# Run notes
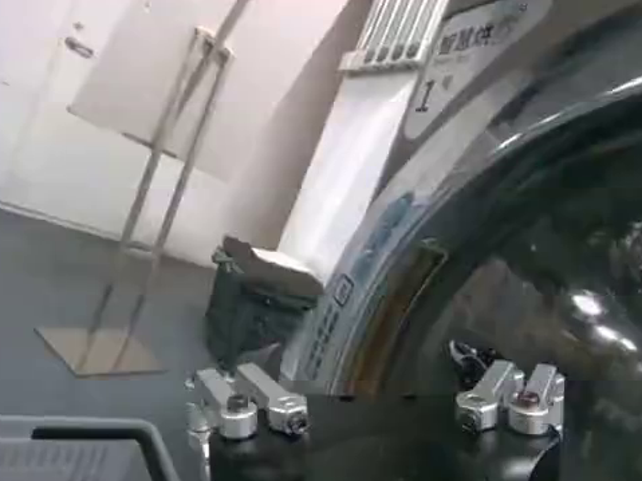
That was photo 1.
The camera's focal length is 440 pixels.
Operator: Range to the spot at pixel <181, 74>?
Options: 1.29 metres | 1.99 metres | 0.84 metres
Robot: 1.29 metres
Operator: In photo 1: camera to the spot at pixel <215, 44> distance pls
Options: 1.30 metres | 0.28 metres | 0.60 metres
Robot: 1.30 metres
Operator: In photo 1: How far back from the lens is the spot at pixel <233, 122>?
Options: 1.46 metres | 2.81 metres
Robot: 1.46 metres
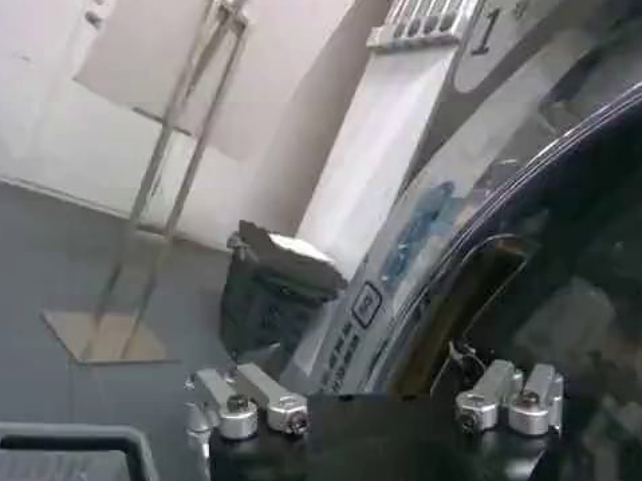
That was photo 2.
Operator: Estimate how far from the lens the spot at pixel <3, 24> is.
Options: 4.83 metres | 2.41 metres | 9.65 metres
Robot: 2.41 metres
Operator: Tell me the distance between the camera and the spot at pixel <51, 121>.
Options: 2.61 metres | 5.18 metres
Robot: 2.61 metres
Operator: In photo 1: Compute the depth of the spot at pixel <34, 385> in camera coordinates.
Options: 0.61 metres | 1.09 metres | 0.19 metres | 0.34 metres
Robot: 1.09 metres
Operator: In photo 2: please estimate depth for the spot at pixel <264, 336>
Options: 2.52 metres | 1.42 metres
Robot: 1.42 metres
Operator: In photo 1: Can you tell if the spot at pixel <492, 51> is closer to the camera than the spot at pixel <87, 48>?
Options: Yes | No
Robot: Yes
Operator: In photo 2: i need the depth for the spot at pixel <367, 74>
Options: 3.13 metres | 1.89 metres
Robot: 1.89 metres
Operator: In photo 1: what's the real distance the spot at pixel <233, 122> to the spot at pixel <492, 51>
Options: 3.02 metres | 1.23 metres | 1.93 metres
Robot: 1.23 metres
